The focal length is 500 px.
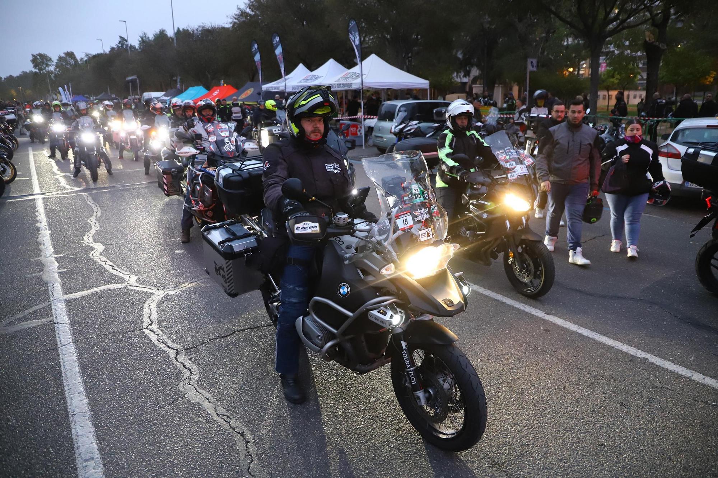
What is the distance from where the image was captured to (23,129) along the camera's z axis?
36.0 m

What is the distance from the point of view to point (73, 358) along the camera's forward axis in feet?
13.5

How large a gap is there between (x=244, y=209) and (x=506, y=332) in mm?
2516

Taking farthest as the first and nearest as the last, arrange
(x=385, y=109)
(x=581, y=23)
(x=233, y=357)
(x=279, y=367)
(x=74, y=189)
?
(x=581, y=23) → (x=385, y=109) → (x=74, y=189) → (x=233, y=357) → (x=279, y=367)

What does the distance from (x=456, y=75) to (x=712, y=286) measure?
45.6 m

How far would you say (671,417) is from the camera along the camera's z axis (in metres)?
3.20

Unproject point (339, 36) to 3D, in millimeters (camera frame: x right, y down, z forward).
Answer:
(-1548, -16352, 40438)

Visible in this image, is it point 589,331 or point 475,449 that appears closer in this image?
point 475,449

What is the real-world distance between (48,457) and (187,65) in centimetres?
6128

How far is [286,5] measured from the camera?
4322 cm

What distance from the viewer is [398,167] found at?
300cm

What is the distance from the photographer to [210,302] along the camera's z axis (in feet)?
17.0

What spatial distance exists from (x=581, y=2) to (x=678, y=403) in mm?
20819

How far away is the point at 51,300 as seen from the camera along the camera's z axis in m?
5.28

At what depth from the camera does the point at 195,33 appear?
59.8m

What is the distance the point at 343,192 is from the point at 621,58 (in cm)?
5797

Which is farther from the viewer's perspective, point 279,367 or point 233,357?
point 233,357

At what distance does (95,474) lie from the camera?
2.83 m

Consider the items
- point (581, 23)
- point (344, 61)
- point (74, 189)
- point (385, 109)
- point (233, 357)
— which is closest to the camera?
point (233, 357)

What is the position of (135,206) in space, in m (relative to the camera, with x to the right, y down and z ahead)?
(-4.41, -0.65, 9.88)

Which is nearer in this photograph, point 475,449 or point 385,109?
point 475,449

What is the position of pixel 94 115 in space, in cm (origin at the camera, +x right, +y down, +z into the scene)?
(-1073, -502, 2038)

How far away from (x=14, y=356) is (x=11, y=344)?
10.2 inches
